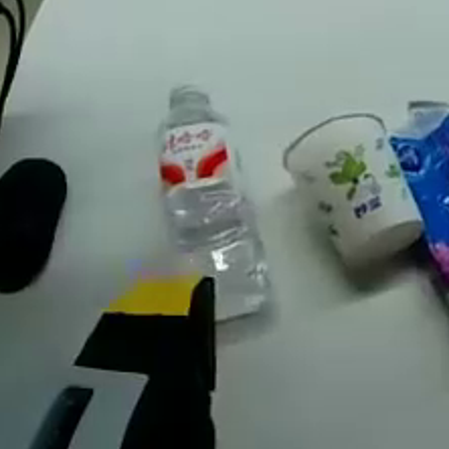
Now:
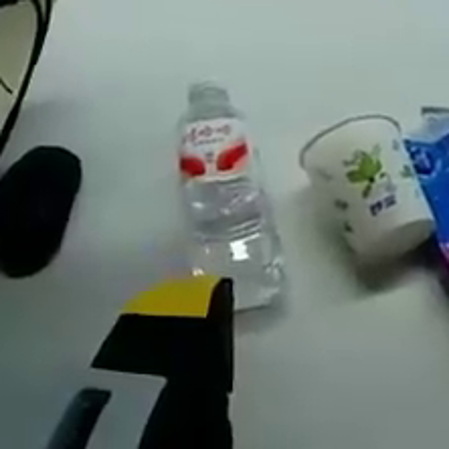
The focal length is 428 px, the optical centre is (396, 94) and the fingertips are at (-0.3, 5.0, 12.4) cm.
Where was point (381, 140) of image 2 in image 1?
[364, 140]
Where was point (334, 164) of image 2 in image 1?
[317, 166]
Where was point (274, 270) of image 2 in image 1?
[258, 276]
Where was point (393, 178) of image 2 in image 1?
[378, 179]
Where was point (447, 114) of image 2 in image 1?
[435, 108]
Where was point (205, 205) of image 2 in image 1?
[188, 212]
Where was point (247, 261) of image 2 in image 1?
[230, 270]
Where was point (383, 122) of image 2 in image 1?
[367, 120]
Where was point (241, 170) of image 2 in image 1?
[221, 177]
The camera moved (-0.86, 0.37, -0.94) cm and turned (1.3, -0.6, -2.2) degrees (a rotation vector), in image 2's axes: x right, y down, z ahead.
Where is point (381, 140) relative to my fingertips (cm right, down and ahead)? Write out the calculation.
In image 1: (364, 140)
Lens distortion: small
Corrected for the turn = (364, 140) rotated by (-1.3, 0.6, 2.2) degrees = (366, 149)
Shift in x = 366 - 381 = -15 px
Pixels from centre = 366 - 396 = -30 px
Depth = (focal length * move right - pixels from centre * move ahead) / shift = (428 * (-0.86) - (-30) * (-0.94)) / (-15) = (-368.08 - 28.2) / (-15) = -396.28 / (-15) = 26.4 cm
Right of the camera = (x - centre x) * depth / focal length = (381 - 396) * 26.4 / 428 = -0.9 cm
Down from the camera = (y - centre y) * depth / focal length = (140 - 94) * 26.4 / 428 = 2.8 cm
From the fingertips = (right, down, depth) - fingertips = (-0.9, 2.8, 26.4) - (-0.3, 5.0, 12.4) = (-0.6, -2.2, 14.0) cm
Between the fingers? no
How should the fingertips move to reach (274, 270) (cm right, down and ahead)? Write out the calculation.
In image 1: (258, 276)
Lens distortion: too large to triangulate
Estimated depth: about 22.7 cm
Right of the camera: about -7.2 cm
Down from the camera: about 10.3 cm
From the fingertips = (right, down, depth) - fingertips = (-7.2, 10.3, 22.7) - (-0.3, 5.0, 12.4) = (-6.9, 5.3, 10.3) cm
Between the fingers? no
